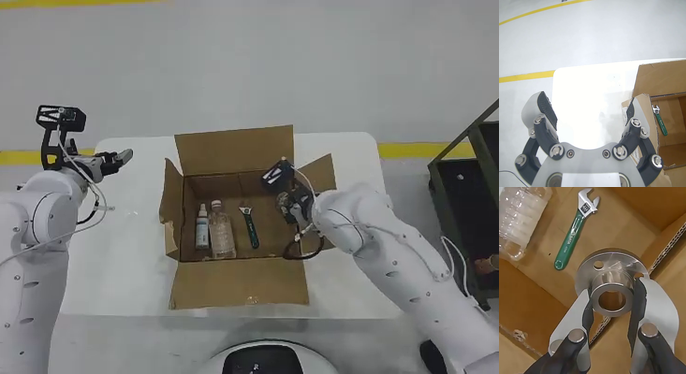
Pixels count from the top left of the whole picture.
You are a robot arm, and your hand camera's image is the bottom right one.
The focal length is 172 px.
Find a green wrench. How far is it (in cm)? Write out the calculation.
Pixel: (574, 229)
Endpoints: (564, 268), (592, 188)
Apparent size = sqrt((592 - 564)^2 + (268 - 188)^2) = 85 px
Real size: about 14.9 cm
Distance = focal length * real size / apparent size = 172 * 14.9 / 85 = 30.2 cm
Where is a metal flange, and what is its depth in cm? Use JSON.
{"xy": [607, 264], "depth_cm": 12.8}
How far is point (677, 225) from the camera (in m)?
0.19
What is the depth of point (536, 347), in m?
0.19
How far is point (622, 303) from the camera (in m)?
0.14
